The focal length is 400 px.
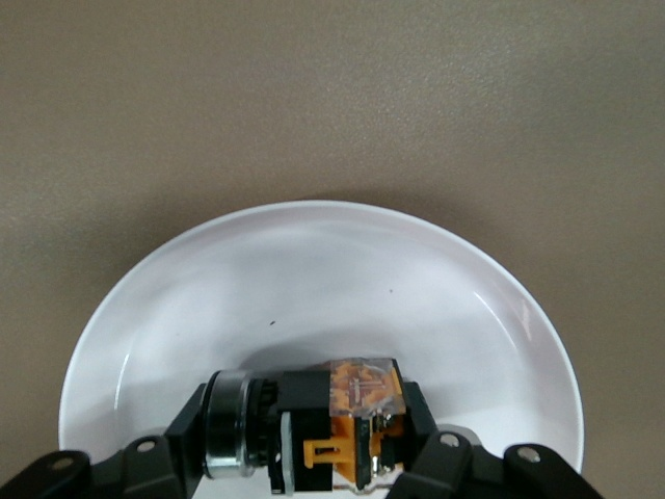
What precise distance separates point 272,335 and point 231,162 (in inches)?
2.56

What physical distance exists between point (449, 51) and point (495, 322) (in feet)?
0.315

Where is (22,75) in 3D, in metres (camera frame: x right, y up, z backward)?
(-0.107, 0.060, -0.136)

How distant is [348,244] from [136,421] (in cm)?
10.9

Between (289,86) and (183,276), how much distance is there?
0.248 feet

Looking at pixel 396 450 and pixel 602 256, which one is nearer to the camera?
pixel 396 450

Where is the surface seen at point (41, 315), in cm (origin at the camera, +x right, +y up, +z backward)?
(-11.4, -2.5, -15.4)

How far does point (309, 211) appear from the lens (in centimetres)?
13.1

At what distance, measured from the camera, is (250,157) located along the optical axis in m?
0.141

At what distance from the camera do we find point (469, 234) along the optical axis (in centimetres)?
14.7

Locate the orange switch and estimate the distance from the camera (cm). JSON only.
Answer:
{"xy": [311, 421], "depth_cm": 12.2}

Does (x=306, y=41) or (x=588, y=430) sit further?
(x=588, y=430)

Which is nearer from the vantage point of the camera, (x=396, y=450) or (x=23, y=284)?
(x=396, y=450)

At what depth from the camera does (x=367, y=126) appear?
139 mm

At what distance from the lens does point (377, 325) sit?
151 mm

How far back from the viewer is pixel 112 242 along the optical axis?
0.148 meters

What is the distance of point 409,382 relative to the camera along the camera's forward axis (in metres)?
0.155

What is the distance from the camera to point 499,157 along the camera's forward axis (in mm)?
141
